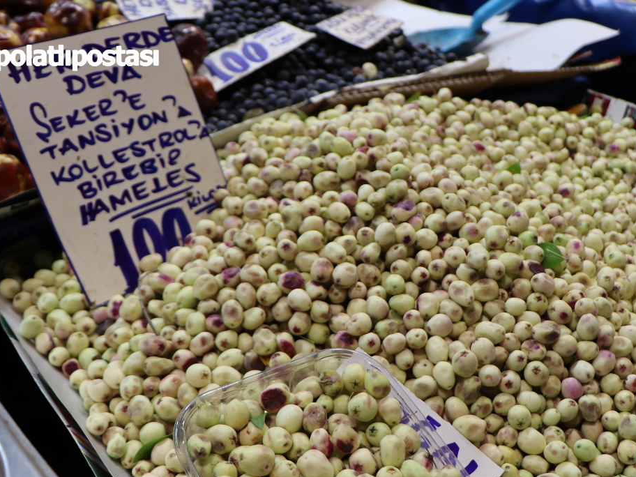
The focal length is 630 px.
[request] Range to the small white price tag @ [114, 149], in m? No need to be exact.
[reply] 0.39 metres
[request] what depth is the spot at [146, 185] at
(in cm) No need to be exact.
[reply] 40 centimetres
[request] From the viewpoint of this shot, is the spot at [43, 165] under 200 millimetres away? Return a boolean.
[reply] false
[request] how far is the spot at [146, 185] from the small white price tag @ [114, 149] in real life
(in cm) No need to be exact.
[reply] 3 centimetres
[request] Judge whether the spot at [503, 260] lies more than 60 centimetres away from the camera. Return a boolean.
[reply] false
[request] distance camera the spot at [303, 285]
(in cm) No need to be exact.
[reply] 34 centimetres
